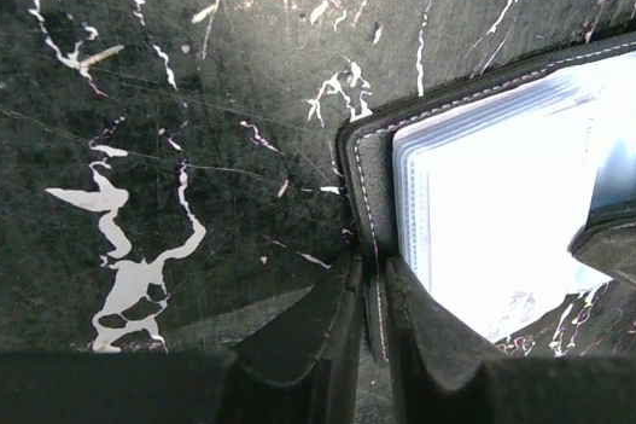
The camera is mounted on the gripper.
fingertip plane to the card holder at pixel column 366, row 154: 0.6 centimetres
